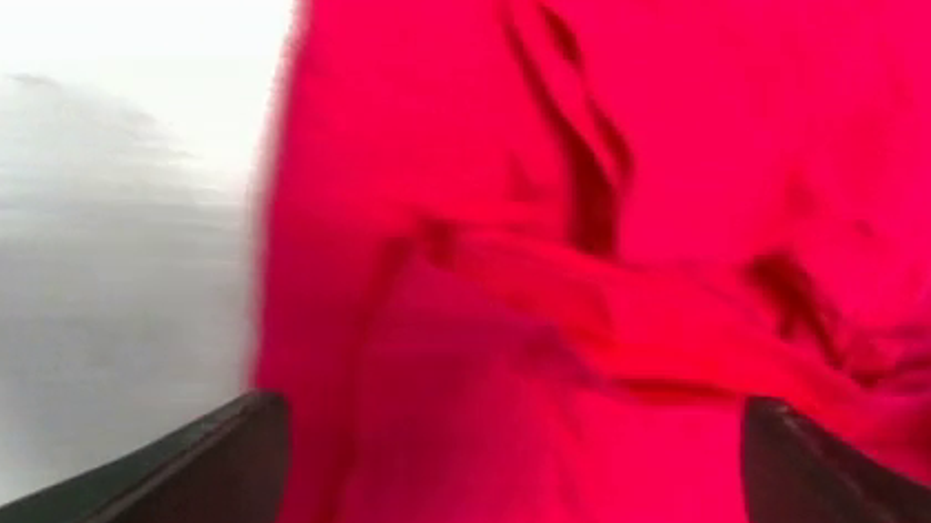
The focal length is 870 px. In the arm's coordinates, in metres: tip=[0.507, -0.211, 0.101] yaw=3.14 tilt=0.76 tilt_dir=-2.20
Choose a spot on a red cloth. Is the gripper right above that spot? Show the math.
Red cloth: at (663, 58)
Going straight down, the gripper lands at: (384, 315)
Error right in the picture: about 0.070 m
Error up in the picture: about 0.058 m
Picture right, in the arm's axes = (cos(yaw), sin(yaw)) = (cos(3.14), sin(3.14)) = (-1.000, 0.002)
Picture up, in the arm's axes = (-sin(yaw), cos(yaw)) = (-0.002, -1.000)
Move = error right * picture right + error up * picture up = 0.070 * (-1.000, 0.002) + 0.058 * (-0.002, -1.000) = (-0.070, -0.058) m
Target = tip + move = (0.507, -0.211) + (-0.070, -0.058) = (0.437, -0.269) m
Length of the move = sqrt((-0.070)^2 + (-0.058)^2) = 0.091 m
Lined up (within 0.02 m)? 0.091 >= 0.02, so no
